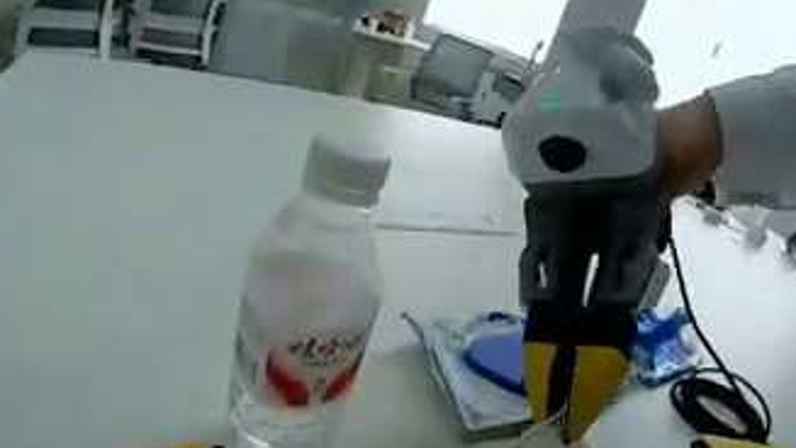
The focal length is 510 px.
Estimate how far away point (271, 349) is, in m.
0.196
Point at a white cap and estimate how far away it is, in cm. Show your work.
Location: (349, 174)
Opposite edges: (307, 160), (381, 185)
Size in pixels = sqrt((381 - 307)**2 + (185 - 160)**2) = 78 px
Actual size ~ 3.0 cm
Depth = focal length * actual size / size in pixels = 510 * 3.0 / 78 = 19.6 cm
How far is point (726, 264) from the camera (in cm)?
99.6
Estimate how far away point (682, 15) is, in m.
2.683
